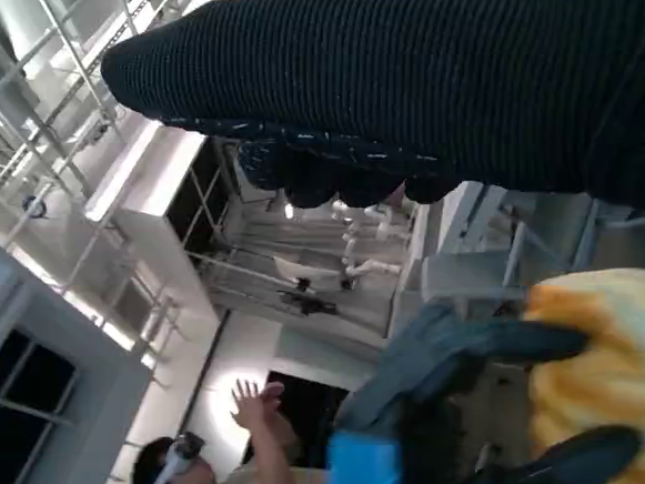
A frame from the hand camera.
(1) What's the depth of the glove at 400,83 in this frame? Use a full sentence.
Solution: The distance between the camera and the glove at 400,83 comes out to 105 mm.
(2) What's the depth of the point at 637,6 in this frame? Use a full sentence.
Solution: The distance between the camera and the point at 637,6 comes out to 85 mm.
(3) What's the depth of the point at 583,143 in this frame? Use a full sentence.
Solution: The distance between the camera and the point at 583,143 comes out to 99 mm.
(4) What's the depth of the point at 528,117 in this frame? Use a full sentence.
Solution: The distance between the camera and the point at 528,117 comes out to 100 mm.
(5) What's the depth of the point at 199,84 in this frame? Use a full sentence.
Solution: The distance between the camera and the point at 199,84 comes out to 111 mm.
(6) What's the depth of the point at 411,33 in this frame? Use a full sentence.
Solution: The distance between the camera and the point at 411,33 comes out to 103 mm.
(7) What's the 3D distance the point at 583,143 to the point at 637,6? Use a full sentence.
Solution: The distance from the point at 583,143 to the point at 637,6 is 26 mm.
